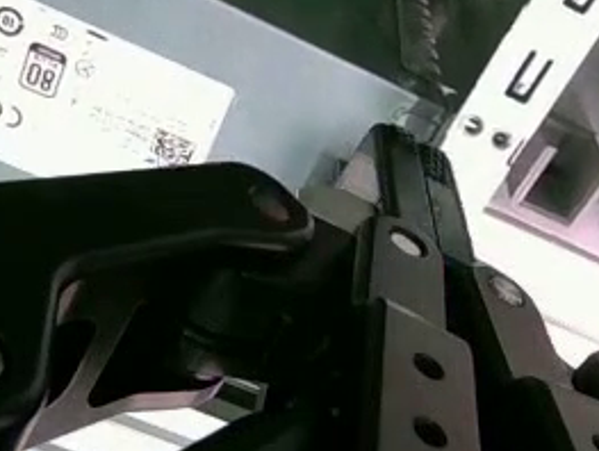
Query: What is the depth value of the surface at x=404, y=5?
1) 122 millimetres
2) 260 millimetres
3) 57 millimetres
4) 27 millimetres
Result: 2
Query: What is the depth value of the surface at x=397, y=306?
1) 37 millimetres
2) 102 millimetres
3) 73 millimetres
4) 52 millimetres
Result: 2
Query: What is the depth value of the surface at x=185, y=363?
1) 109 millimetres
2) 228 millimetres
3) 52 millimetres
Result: 1
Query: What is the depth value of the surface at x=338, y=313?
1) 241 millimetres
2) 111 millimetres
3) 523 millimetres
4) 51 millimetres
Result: 2
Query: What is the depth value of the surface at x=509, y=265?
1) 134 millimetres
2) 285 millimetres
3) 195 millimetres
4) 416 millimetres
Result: 4
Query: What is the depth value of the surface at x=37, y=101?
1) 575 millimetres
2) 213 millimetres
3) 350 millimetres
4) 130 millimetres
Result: 2
